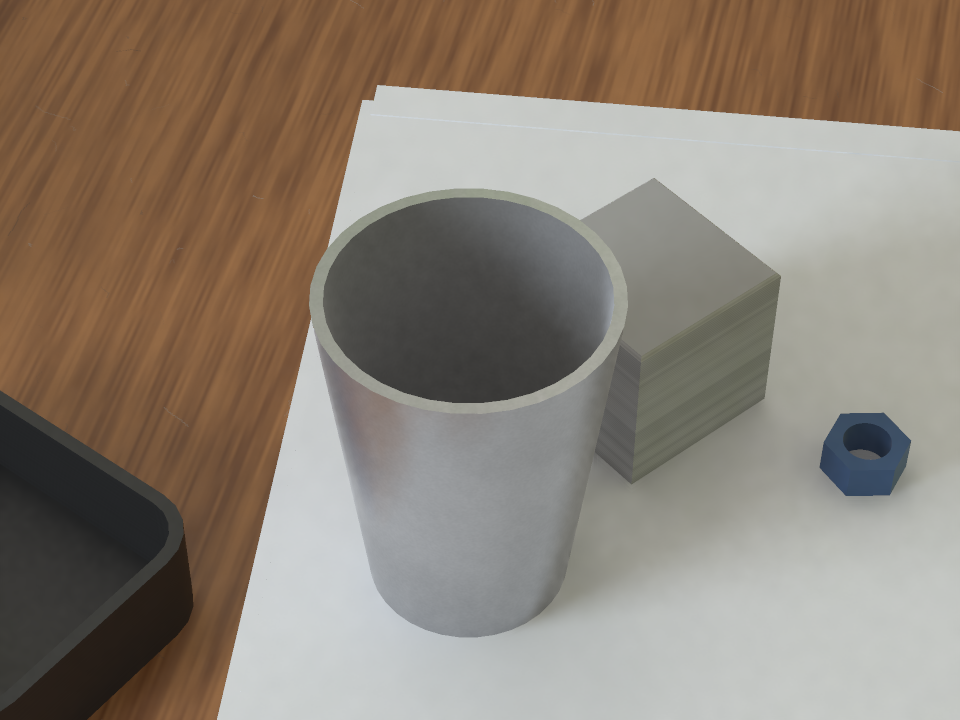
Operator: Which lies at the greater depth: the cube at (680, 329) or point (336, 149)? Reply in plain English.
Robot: Point (336, 149) is farther.
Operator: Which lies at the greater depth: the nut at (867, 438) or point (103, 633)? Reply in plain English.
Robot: Point (103, 633) is farther.
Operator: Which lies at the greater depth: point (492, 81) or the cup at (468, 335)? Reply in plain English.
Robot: Point (492, 81) is farther.
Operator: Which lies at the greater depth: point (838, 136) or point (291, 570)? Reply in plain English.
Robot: Point (838, 136) is farther.
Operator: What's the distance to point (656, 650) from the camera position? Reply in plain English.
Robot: 56.2 centimetres, roughly.
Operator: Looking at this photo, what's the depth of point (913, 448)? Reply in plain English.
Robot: Looks like 60.6 centimetres.
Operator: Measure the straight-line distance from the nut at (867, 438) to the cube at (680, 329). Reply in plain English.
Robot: 6.6 centimetres
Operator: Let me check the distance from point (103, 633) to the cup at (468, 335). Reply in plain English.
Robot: It comes to 48.7 centimetres.
